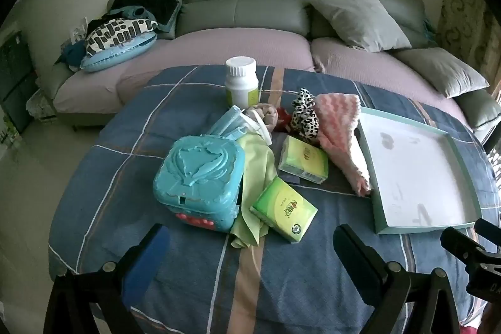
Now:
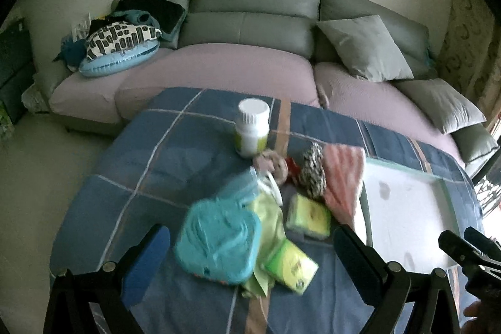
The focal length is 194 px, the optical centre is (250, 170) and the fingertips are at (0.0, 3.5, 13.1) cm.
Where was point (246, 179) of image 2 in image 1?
[230, 114]
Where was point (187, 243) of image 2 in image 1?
[165, 173]
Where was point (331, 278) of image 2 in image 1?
[335, 227]
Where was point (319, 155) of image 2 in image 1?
[309, 99]
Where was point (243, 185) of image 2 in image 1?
[227, 121]
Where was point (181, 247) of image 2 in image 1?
[159, 178]
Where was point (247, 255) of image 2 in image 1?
[225, 180]
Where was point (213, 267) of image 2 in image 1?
[190, 194]
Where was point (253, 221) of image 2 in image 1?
[235, 149]
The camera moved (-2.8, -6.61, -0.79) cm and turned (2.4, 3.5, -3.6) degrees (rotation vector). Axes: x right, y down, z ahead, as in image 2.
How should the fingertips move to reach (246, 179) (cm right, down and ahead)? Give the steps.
In image 1: (230, 114)
Lens distortion: small
Without the rotation = (230, 114) rotated by (-2.4, -3.5, 3.6) degrees = (222, 121)
Shift in y = 121 − 179 = -58 px
Pixels from centre = 121 − 170 = -49 px
Depth = (focal length × move down − pixels from centre × move ahead) / shift = (194 × (-6.61) − (-49) × (-0.79)) / (-58) = (-1282.34 − 38.71) / (-58) = -1321.05 / (-58) = 22.8 cm
Right of the camera = (x − centre x) × depth / focal length = (246 − 250) × 22.8 / 194 = -0.5 cm
Down from the camera = (y − centre y) × depth / focal length = (179 − 170) × 22.8 / 194 = 1.1 cm
From the fingertips = (right, down, depth) − fingertips = (-0.5, 1.1, 22.8) − (0.0, 3.5, 13.1) = (-0.5, -2.4, 9.7) cm
Would the fingertips close on that exact spot? no
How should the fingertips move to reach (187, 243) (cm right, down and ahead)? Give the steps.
In image 1: (165, 173)
Lens distortion: too large to triangulate
Estimated depth ≈ 17.2 cm
Right of the camera ≈ -6.1 cm
Down from the camera ≈ 7.1 cm
From the fingertips = (right, down, depth) − fingertips = (-6.1, 7.1, 17.2) − (0.0, 3.5, 13.1) = (-6.1, 3.6, 4.1) cm
Would the fingertips close on that exact spot? no
